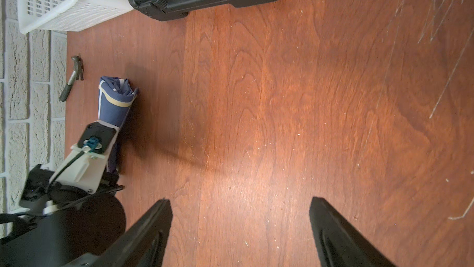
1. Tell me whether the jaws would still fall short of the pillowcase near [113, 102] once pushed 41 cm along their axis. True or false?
false
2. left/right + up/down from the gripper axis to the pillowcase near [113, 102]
The gripper should go 23.4 cm to the left and 4.0 cm down.
